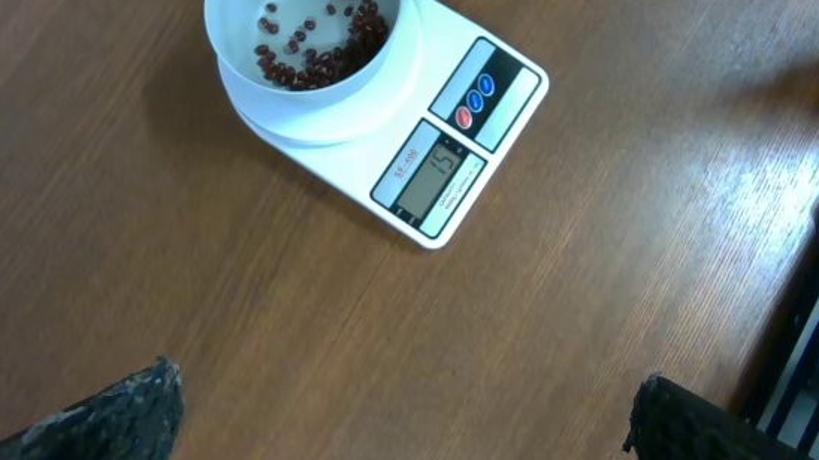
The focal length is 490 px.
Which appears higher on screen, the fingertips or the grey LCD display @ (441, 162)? The grey LCD display @ (441, 162).
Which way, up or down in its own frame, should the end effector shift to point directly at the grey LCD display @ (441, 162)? Down.
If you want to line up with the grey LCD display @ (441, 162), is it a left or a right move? Right.
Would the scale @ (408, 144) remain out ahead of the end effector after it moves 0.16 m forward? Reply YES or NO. YES.
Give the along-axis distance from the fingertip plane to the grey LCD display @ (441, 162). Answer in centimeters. Around 25.2 cm.
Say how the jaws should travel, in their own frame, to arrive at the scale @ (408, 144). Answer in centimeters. 0.4 cm to the left / 2.4 cm down / 25.6 cm forward.
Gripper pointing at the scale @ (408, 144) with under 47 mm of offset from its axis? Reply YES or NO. YES.
